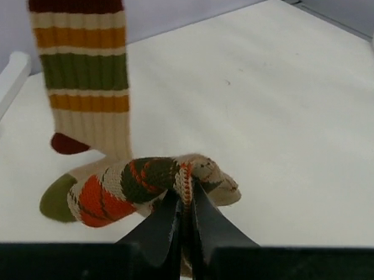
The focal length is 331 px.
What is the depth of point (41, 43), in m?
0.241
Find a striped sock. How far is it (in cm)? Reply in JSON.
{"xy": [85, 57], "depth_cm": 25.4}
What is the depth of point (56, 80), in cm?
26.4
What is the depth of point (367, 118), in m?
0.451
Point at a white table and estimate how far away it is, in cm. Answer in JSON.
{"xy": [302, 115], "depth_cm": 45.5}
